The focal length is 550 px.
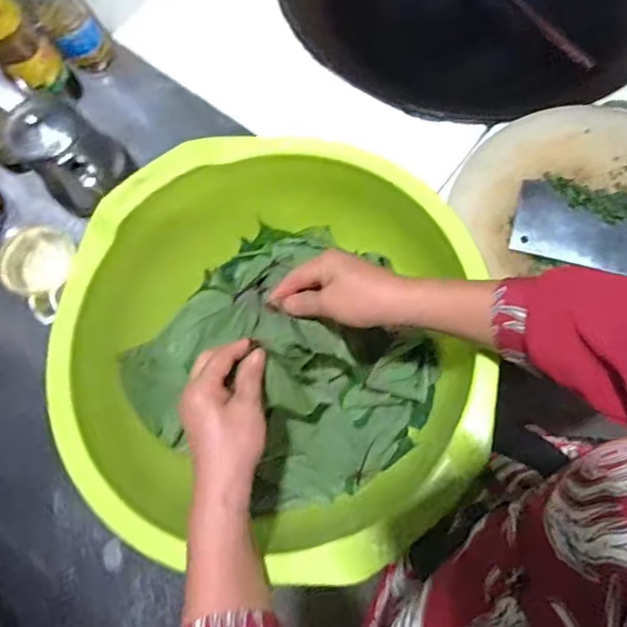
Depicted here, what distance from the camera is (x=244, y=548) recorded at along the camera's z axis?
413mm

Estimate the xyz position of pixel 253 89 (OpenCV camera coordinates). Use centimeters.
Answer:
(-8.4, -33.3, 81.3)

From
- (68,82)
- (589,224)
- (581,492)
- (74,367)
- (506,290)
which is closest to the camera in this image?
(581,492)

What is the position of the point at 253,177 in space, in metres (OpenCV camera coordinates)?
(-0.061, -0.147, 0.595)

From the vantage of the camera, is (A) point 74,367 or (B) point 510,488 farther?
(A) point 74,367

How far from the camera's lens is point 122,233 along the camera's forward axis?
1.800ft

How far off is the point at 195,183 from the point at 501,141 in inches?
15.86

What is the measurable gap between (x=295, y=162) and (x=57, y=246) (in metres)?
0.315

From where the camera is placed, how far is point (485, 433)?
444 millimetres

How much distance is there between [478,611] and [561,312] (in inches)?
7.69

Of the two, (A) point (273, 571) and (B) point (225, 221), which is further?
(B) point (225, 221)

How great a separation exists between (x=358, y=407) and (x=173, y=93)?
1.828 ft

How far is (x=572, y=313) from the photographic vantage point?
0.356m

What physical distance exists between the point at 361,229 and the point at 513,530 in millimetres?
410

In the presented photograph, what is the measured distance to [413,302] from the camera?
440mm

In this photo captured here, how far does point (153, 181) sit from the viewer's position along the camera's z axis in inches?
22.05

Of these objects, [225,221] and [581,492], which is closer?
[581,492]

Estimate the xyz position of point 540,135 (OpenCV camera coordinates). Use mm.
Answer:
(303, -237, 683)

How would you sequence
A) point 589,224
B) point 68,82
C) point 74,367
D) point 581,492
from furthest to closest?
point 68,82 → point 589,224 → point 74,367 → point 581,492

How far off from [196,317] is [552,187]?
0.453m

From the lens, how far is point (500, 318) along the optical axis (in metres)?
0.398

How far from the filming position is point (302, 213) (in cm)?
65.0

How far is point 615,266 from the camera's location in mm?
615
